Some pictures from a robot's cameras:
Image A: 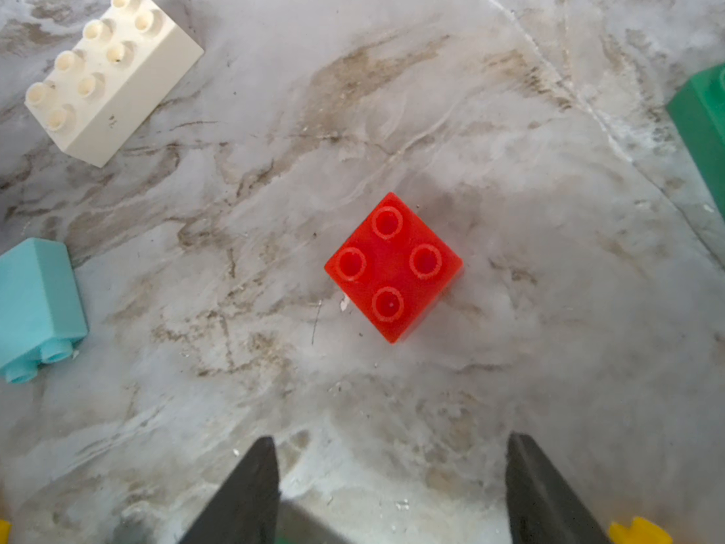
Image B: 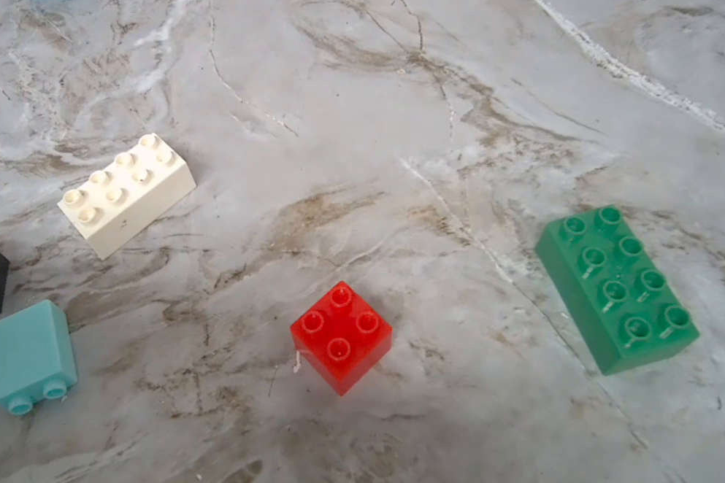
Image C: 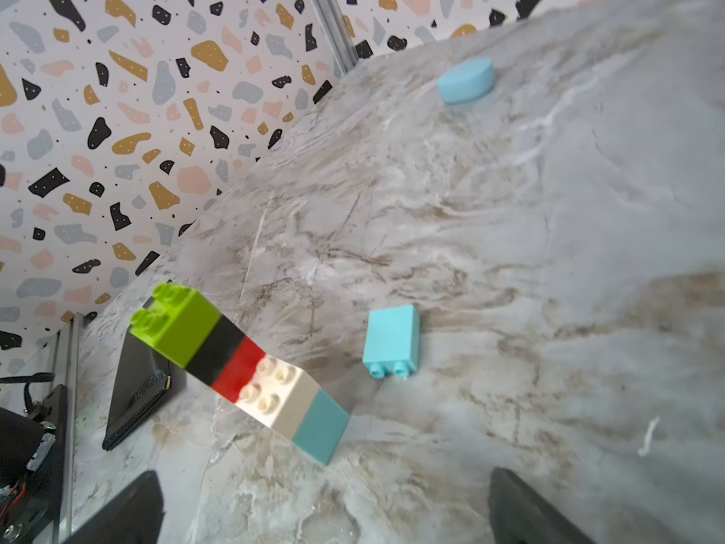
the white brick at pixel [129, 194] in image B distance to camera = 25.5 cm
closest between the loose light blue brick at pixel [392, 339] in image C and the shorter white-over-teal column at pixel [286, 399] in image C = The shorter white-over-teal column
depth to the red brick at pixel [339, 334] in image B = 20.7 cm
